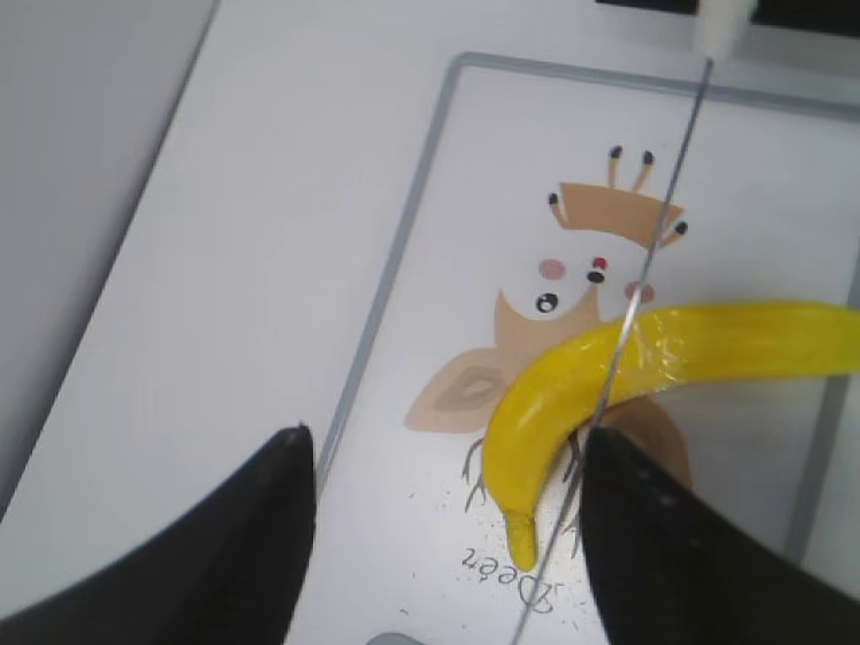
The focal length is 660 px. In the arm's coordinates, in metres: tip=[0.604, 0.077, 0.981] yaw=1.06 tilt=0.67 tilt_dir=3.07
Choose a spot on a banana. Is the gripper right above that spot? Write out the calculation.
Banana: at (645, 370)
Spot straight below the gripper: (579, 473)
Gap right in the image ~ 0.033 m
Gap up in the image ~ 0.044 m
Image right, in the arm's axes = (cos(yaw), sin(yaw)) = (cos(1.06), sin(1.06)) = (0.489, 0.872)
Image up, in the arm's axes = (-sin(yaw), cos(yaw)) = (-0.872, 0.489)
Move = gap right * image right + gap up * image up = 0.033 * (0.489, 0.872) + 0.044 * (-0.872, 0.489) = (-0.022, 0.050) m
Goal = tip + move = (0.604, 0.077) + (-0.022, 0.050) = (0.582, 0.127) m
Distance to move = sqrt((-0.022)**2 + 0.050**2) = 0.055 m
Lined up (within 0.02 m)? 0.055 >= 0.02, so no
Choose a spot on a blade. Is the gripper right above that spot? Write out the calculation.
Blade: at (622, 344)
Spot straight below the gripper: (579, 473)
Gap right in the image ~ 0.024 m
Gap up in the image ~ 0.055 m
Image right, in the arm's axes = (cos(yaw), sin(yaw)) = (cos(1.06), sin(1.06)) = (0.489, 0.872)
Image up, in the arm's axes = (-sin(yaw), cos(yaw)) = (-0.872, 0.489)
Move = gap right * image right + gap up * image up = 0.024 * (0.489, 0.872) + 0.055 * (-0.872, 0.489) = (-0.036, 0.048) m
Goal = tip + move = (0.604, 0.077) + (-0.036, 0.048) = (0.568, 0.125) m
Distance to move = sqrt((-0.036)**2 + 0.048**2) = 0.060 m
Lined up (within 0.02 m)? 0.060 >= 0.02, so no
